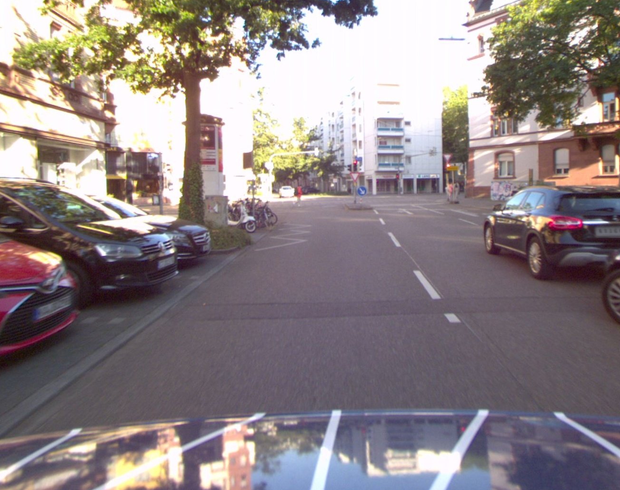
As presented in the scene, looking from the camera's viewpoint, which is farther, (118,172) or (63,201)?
(118,172)

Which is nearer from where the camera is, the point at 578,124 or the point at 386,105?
the point at 578,124

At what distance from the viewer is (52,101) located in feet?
53.9

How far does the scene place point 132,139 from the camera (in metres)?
40.6

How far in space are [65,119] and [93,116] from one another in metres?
1.97

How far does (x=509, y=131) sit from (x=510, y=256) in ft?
129

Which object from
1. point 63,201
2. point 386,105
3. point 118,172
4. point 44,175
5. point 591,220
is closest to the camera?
point 591,220

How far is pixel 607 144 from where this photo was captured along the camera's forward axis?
3008cm

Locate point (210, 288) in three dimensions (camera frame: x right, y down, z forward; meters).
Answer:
(-1.63, 0.71, 7.70)

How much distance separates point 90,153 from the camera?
64.7ft

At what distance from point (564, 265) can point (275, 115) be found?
75.4 m

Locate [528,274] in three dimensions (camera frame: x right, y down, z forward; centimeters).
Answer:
(368, 47, 707)

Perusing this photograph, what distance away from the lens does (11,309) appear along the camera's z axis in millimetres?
3983

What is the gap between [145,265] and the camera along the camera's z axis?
6296mm

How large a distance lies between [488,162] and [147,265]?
127ft

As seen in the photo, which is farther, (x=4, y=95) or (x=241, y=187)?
(x=241, y=187)

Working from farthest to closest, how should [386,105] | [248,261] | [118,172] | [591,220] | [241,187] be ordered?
1. [386,105]
2. [241,187]
3. [118,172]
4. [248,261]
5. [591,220]

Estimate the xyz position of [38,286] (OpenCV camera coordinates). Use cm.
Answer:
(-257, 37, 443)

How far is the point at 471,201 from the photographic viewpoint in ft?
115

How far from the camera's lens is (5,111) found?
1424cm

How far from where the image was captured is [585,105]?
102ft

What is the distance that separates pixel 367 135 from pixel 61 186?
188ft

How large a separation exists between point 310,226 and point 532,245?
11.7 meters
